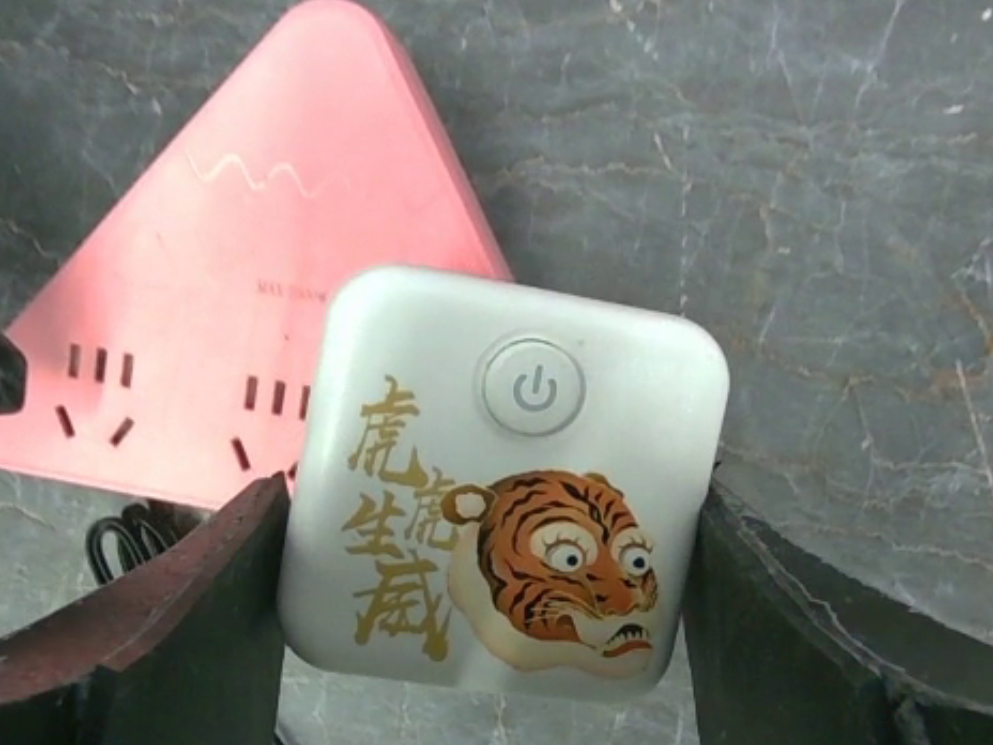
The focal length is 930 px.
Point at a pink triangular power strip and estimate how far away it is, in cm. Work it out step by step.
Position in the image: (307, 187)
Endpoints: (62, 480), (433, 109)
Apparent size = √((433 − 62)² + (480 − 109)²) = 525 px
Physical size ≈ 11.8 cm
Distance = focal length × physical size ÷ apparent size = 930 × 11.8 ÷ 525 = 20.9 cm
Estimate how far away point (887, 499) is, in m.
0.233
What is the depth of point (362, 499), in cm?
12.1
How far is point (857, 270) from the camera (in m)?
0.237
